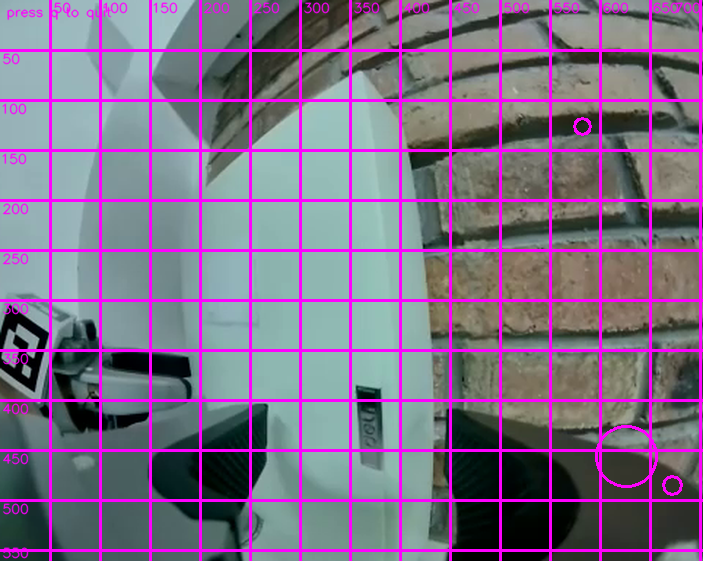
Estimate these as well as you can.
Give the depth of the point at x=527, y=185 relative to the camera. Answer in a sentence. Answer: The point at x=527, y=185 sits 9.8cm from the camera.
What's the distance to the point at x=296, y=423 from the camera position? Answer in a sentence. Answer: The point at x=296, y=423 has a depth from the camera of 8.4cm.
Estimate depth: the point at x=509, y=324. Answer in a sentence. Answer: From the look of it, the point at x=509, y=324 is 10.2cm from the camera.
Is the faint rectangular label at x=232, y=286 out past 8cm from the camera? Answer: yes
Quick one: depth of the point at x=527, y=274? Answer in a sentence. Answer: In camera coordinates, the point at x=527, y=274 has a depth of 9.8cm.
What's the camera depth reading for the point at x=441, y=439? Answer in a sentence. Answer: The point at x=441, y=439 sits 10.3cm from the camera.
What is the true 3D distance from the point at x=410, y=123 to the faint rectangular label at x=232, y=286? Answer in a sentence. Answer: From the point at x=410, y=123 to the faint rectangular label at x=232, y=286 it is 15.8cm.
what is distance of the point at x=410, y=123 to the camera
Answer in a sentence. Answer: The point at x=410, y=123 is at a depth of 13.7cm.
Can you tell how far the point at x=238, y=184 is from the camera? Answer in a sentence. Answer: The depth of the point at x=238, y=184 is 12.0cm.
